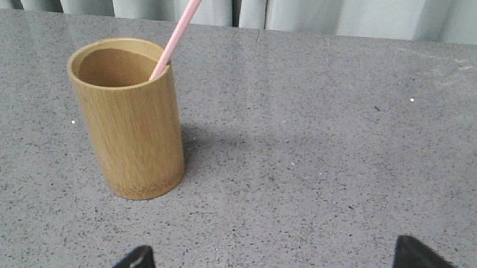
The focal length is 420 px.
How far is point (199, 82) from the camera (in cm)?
56.2
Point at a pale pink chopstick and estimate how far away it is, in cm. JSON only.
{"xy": [182, 25], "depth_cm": 32.3}
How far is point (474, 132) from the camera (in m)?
0.51
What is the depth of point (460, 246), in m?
0.39
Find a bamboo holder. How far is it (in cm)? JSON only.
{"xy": [130, 112], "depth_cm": 33.2}
